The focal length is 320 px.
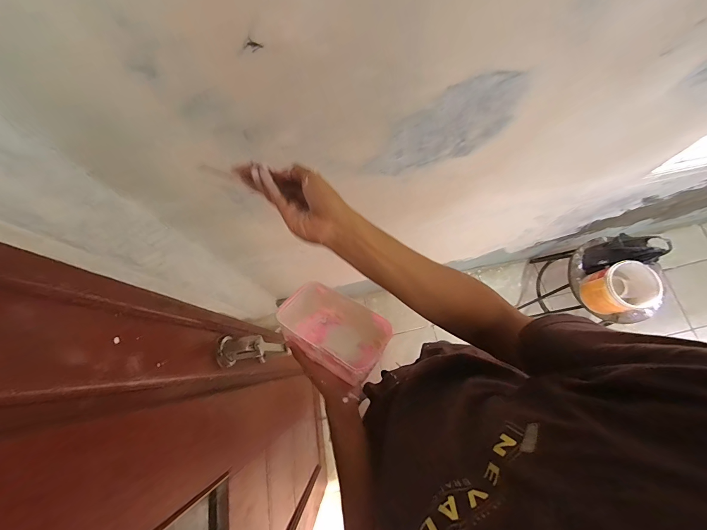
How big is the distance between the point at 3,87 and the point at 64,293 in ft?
0.851

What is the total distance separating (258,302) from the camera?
1132 mm

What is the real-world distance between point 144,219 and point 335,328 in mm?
393

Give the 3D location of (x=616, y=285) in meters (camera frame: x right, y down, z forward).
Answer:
(0.885, 0.070, 1.087)

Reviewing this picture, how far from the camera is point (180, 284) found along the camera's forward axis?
26.45 inches

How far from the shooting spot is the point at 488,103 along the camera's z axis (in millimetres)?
503

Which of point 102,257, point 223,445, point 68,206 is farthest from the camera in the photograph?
point 223,445

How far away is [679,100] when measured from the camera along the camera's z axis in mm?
644

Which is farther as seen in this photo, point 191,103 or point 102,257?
point 102,257

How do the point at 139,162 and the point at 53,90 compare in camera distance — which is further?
the point at 139,162

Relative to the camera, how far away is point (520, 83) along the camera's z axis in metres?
0.481

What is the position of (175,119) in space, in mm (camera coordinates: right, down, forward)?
(-224, -183, 407)

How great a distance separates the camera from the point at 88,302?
0.277m

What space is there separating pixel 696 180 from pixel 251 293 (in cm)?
153.6

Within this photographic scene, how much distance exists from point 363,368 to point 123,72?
0.499m

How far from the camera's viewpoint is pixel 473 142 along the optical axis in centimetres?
61.3

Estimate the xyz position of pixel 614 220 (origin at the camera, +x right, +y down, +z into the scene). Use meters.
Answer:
(1.189, -0.202, 1.471)

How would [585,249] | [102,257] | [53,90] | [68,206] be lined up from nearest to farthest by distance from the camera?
[53,90], [68,206], [102,257], [585,249]

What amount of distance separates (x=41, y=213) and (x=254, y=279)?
2.410 feet

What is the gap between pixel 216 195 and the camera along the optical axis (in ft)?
1.920

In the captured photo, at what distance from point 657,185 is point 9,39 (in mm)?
1576

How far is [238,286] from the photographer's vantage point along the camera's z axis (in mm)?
976

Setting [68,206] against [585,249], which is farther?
[585,249]
